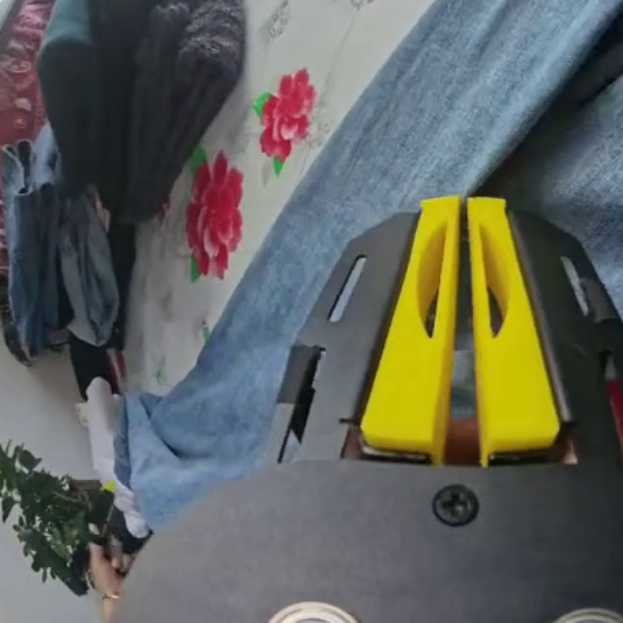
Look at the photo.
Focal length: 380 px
How far is the spot at pixel (536, 543) from where the picture was taken, in millimeters? Leave out the unit. 43
The spot at pixel (209, 243) vs the spot at pixel (337, 112): how much deeper into the scene is the first, in millimeters? Leave out the unit. 178
What is the distance between the camera and the spot at pixel (240, 141), in millimeters? Leave out the unit. 362
For this image, determine the depth of the spot at pixel (537, 408). Use millimeters. Leave out the unit. 61
Camera-wise, the spot at pixel (135, 105) or the spot at pixel (282, 72), which is closer? spot at pixel (282, 72)
